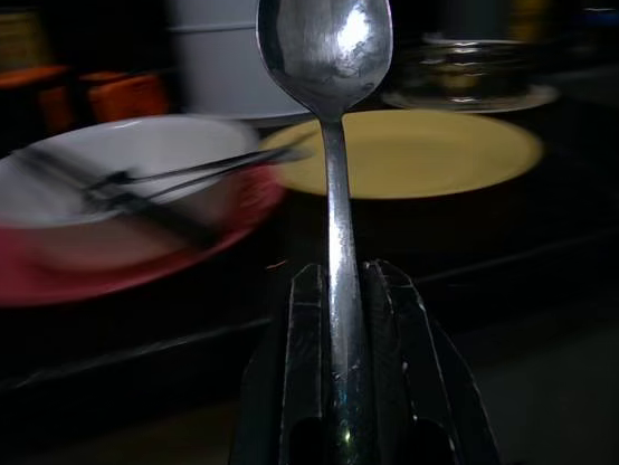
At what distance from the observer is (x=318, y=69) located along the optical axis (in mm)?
141

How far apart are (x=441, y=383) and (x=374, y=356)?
0.014m

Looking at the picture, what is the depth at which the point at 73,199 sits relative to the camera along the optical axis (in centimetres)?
25.6

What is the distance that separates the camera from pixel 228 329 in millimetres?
212

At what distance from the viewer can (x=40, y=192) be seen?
258 mm

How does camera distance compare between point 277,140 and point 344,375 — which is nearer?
point 344,375

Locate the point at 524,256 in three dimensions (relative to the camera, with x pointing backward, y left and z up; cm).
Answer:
(-24.4, -11.6, -1.3)

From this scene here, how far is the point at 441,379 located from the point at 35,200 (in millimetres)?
257

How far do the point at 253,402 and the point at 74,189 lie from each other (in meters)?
0.232

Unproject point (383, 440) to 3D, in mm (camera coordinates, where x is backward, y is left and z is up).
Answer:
(-67, -11, -31)

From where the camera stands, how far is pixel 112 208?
215mm

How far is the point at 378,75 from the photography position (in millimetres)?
144

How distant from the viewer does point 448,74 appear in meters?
0.494

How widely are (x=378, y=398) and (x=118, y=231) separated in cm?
17.8

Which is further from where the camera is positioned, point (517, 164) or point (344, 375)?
point (517, 164)

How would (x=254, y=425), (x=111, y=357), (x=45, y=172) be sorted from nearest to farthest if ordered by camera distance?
(x=254, y=425) < (x=111, y=357) < (x=45, y=172)

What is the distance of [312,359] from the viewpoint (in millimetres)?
73

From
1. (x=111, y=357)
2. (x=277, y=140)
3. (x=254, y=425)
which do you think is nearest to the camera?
(x=254, y=425)

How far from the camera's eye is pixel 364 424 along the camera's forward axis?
0.247 ft

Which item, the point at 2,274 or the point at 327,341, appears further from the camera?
the point at 2,274

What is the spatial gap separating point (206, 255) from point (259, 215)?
40 mm

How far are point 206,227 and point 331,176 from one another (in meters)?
0.133

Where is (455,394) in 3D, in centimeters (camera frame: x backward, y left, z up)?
(-6.8, -2.2, -2.4)
